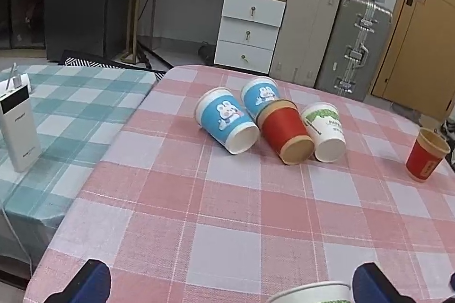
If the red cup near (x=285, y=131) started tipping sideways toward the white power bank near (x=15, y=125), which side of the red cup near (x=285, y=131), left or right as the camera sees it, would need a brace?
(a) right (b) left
b

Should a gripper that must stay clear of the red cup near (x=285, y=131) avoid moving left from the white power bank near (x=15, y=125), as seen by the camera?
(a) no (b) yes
a

